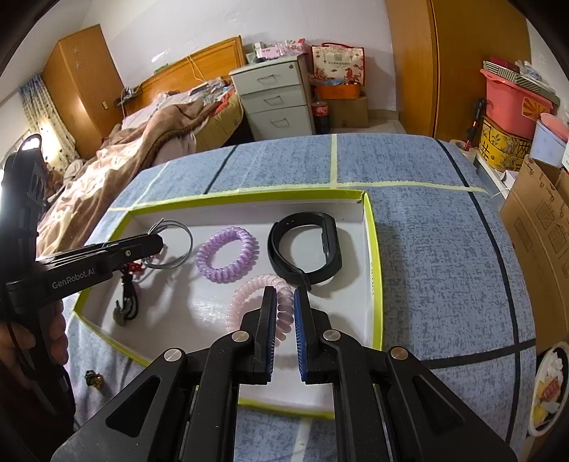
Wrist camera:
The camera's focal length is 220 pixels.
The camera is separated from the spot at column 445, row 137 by 68.0 centimetres.
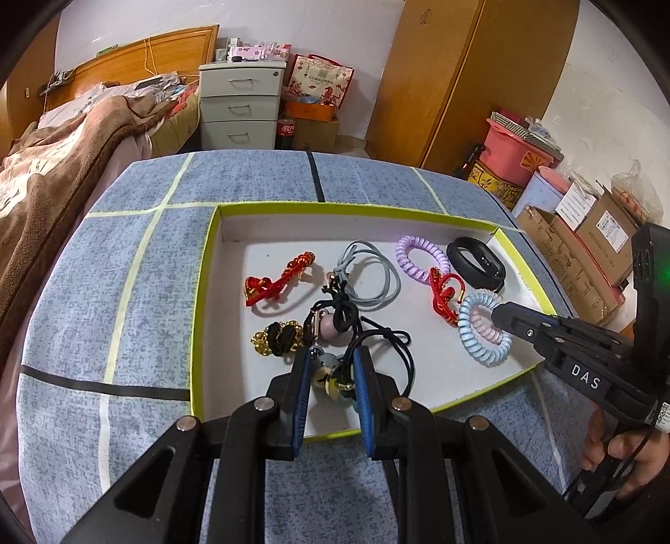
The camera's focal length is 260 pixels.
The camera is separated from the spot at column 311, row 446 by 11.3 centimetres.
